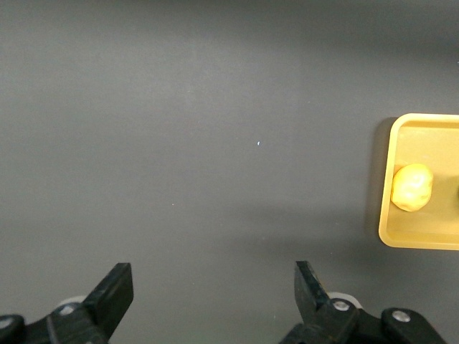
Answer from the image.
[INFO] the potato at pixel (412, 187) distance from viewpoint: 51 centimeters
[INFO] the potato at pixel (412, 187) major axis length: 9 centimeters
